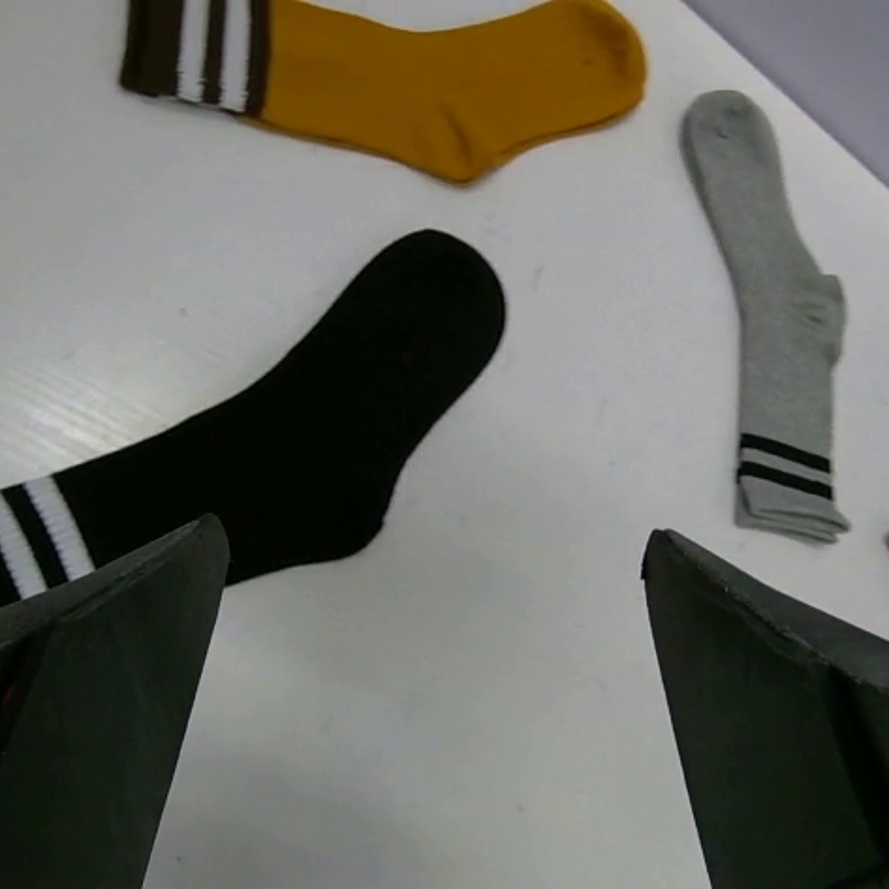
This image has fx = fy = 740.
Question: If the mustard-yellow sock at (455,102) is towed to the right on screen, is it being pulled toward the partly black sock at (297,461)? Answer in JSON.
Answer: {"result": "no"}

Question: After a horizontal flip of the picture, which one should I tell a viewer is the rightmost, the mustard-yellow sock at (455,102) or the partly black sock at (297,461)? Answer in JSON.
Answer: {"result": "the partly black sock"}

